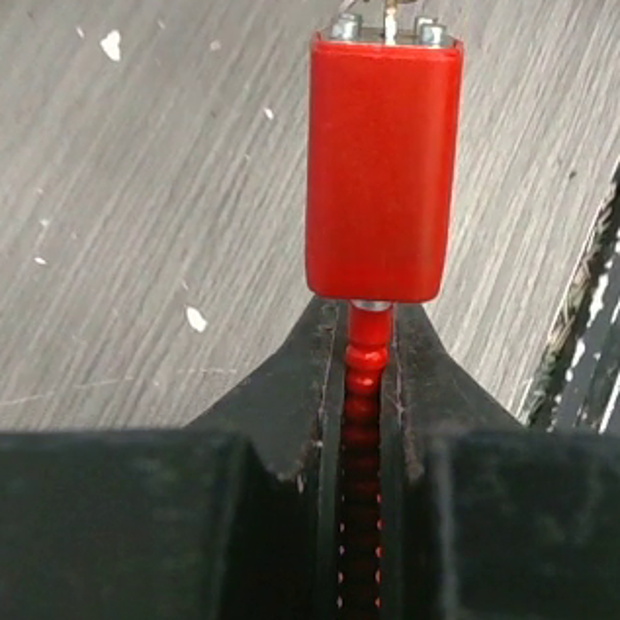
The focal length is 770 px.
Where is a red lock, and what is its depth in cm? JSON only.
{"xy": [384, 100], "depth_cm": 8.5}
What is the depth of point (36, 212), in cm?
26.5
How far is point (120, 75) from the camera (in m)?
0.28
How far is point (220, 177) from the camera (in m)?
0.28
